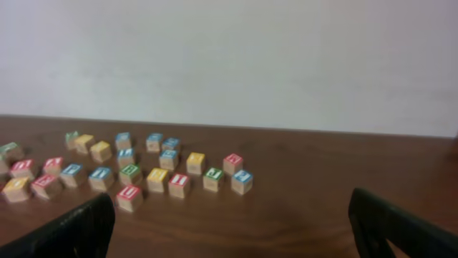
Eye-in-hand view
depth from camera for the block seen at column 129, row 197
Report lengths in millimetres. Use a full sentence. Answer: The image puts the block seen at column 129, row 197 at a depth of 387 millimeters.
I'm about to grab the block seen at column 129, row 197. How wide is it? Report lengths in millimetres. Use a full sentence. Answer: For the block seen at column 129, row 197, the width is 47 millimeters.
